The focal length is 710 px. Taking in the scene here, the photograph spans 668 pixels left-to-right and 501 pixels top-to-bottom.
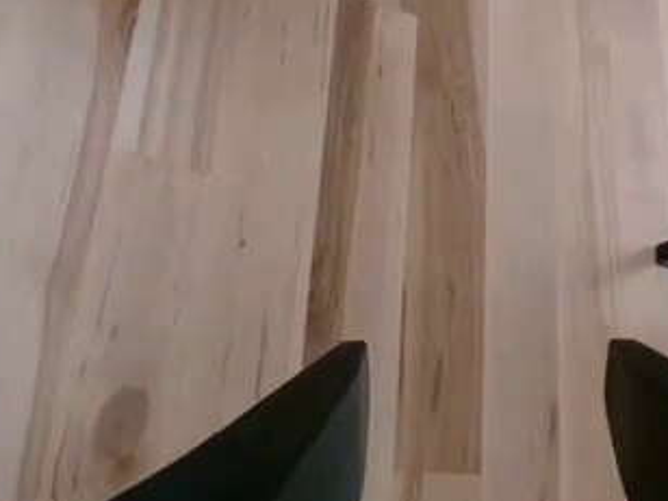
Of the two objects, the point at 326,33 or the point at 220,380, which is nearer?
the point at 220,380

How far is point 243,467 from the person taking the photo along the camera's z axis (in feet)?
0.22

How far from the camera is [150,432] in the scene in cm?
27.1

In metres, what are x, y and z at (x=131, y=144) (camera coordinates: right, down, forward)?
(-0.081, -0.043, 0.300)

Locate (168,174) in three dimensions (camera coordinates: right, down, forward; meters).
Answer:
(-0.067, -0.031, 0.301)

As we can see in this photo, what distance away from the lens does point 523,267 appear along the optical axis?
0.35 m

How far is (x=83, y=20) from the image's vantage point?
0.31 m

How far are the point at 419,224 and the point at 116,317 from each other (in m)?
0.14

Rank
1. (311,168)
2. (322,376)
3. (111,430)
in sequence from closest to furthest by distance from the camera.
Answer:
(322,376), (111,430), (311,168)

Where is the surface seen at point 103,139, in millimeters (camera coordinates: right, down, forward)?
(-91, -44, 297)

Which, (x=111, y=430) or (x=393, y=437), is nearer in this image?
(x=111, y=430)

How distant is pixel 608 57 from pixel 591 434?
9.07 inches

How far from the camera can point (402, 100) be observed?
352mm

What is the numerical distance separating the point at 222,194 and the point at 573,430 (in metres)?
0.20

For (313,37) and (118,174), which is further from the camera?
(313,37)

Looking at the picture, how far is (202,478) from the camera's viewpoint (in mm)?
66

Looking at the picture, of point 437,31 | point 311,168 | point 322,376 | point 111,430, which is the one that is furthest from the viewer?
point 437,31

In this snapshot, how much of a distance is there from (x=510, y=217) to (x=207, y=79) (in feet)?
0.53

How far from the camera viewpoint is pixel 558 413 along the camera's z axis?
333mm

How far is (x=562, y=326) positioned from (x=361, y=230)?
117 millimetres

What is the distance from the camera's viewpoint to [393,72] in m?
0.36

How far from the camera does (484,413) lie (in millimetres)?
319

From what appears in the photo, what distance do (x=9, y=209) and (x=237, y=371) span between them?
0.10 meters
